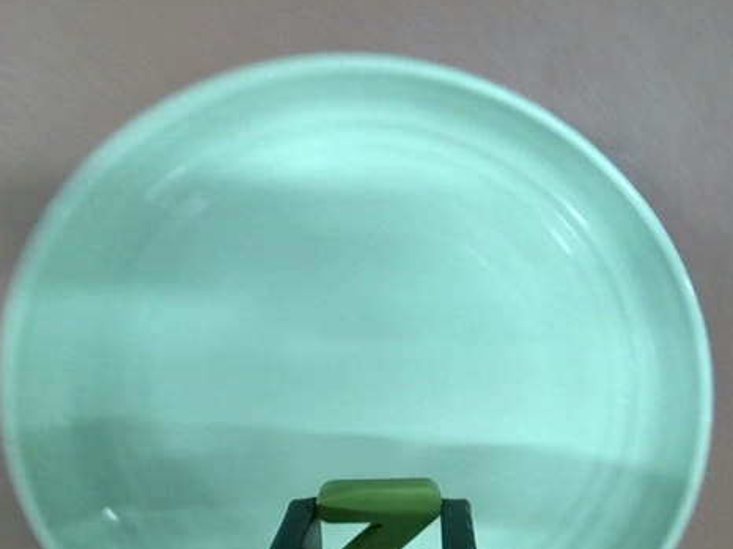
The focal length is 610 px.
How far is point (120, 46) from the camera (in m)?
0.17
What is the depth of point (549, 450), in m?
0.19
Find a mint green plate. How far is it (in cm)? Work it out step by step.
Pixel: (337, 265)
Opposite edges: (2, 335), (700, 318)
Size in pixels = √((700 − 2)² + (335 − 318)²) = 698 px
Actual size ≈ 18.8 cm
Distance from the camera = focal length × actual size / size in pixels = 610 × 18.8 / 698 = 16.4 cm
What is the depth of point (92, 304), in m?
0.18
